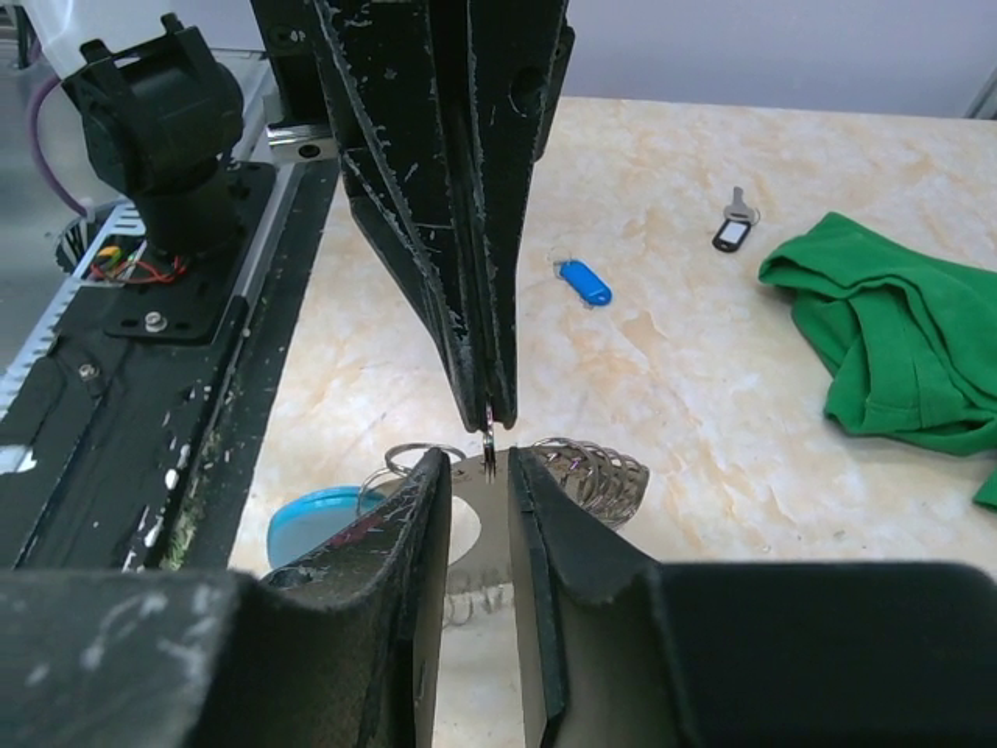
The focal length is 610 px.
Determine the axial distance between the fingertips and the green cloth at column 898, row 320.
(A) 10.5 cm
(B) 19.1 cm
Answer: (B)
L/R offset to the small blue-headed metal key at column 580, row 276 from the tips?
(A) left: 6.6 cm
(B) right: 6.6 cm
Answer: (B)
Checking alignment with the green cloth at column 898, row 320: does the arm go left or right?
(A) right
(B) left
Answer: (A)
I'd like the distance from the camera to the small blue-headed metal key at column 580, row 276.
(A) 22.7 cm
(B) 32.2 cm
(C) 45.5 cm
Answer: (C)
